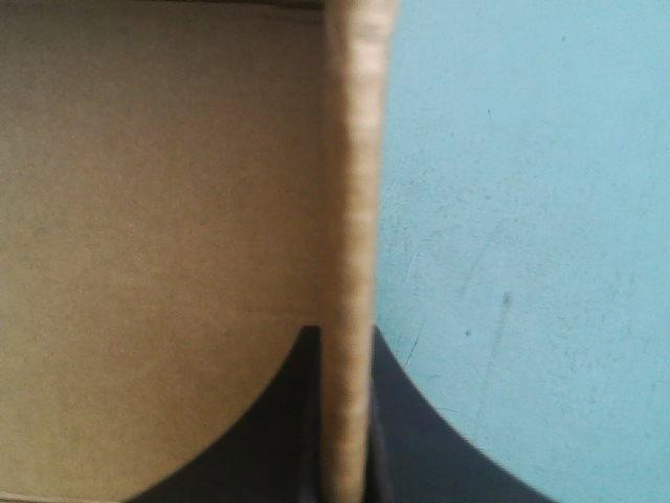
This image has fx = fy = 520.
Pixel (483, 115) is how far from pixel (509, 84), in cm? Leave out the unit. 3.4
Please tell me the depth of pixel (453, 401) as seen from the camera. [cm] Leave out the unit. 35.6
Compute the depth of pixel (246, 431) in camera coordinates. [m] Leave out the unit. 0.079
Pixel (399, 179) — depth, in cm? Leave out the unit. 39.0
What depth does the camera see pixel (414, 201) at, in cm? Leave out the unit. 38.6
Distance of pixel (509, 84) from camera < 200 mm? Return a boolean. false
